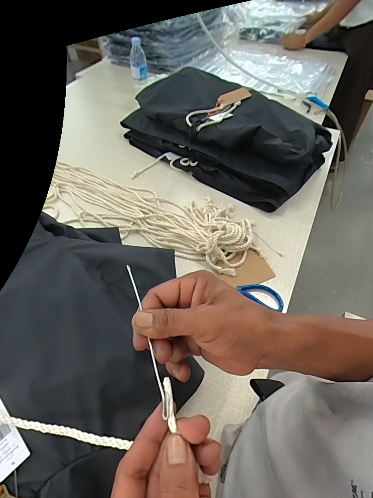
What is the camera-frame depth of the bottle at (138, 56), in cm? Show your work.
Edges: (134, 36), (140, 81)
Actual size across the line of sight: about 18.0 cm
Size in the image = sqrt((140 - 134)^2 + (81 - 36)^2) = 45 px
Focal length: about 270 px
Distance = focal length * actual size / size in the image = 270 * 18.0 / 45 = 108.0 cm
